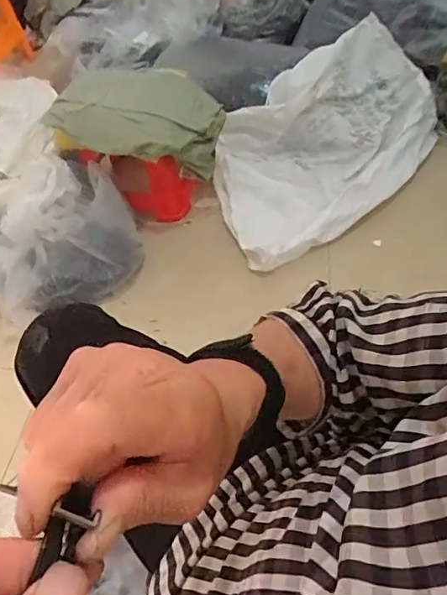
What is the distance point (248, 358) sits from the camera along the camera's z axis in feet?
1.023

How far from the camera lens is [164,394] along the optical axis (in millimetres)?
181

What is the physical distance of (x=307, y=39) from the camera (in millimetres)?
1586

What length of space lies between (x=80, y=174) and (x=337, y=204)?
682mm

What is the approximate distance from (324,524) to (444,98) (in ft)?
5.047

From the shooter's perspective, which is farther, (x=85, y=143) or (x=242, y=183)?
(x=242, y=183)

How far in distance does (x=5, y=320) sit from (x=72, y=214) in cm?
32.1

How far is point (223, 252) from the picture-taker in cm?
132.1

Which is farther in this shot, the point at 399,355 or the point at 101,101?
the point at 101,101

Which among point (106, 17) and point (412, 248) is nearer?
point (412, 248)

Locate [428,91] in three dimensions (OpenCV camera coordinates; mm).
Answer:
(620, -624, 1519)

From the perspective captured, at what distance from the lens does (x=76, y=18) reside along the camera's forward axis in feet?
6.490

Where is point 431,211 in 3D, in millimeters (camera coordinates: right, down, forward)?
(571, -238, 1384)

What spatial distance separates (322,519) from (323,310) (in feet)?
0.480

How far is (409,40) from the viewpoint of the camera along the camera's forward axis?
58.64 inches

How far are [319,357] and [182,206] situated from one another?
3.580ft

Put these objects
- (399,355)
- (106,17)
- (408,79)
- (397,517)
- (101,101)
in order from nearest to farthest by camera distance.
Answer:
(397,517) < (399,355) < (101,101) < (408,79) < (106,17)

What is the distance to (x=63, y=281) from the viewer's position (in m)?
1.136

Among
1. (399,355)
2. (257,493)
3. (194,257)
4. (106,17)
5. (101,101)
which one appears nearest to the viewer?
(399,355)

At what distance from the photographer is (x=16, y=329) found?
46.24 inches

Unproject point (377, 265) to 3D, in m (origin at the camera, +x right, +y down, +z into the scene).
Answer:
(0.423, -0.088, 1.386)

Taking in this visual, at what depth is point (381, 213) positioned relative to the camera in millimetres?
1350

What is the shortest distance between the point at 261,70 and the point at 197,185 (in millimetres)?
397
